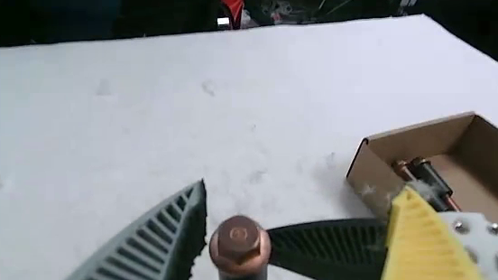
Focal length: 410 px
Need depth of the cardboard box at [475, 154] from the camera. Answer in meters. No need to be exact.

About 0.42 meters.

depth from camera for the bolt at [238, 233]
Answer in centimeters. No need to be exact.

About 14 centimeters.

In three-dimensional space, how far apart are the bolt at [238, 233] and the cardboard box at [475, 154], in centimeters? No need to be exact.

About 38 centimeters.

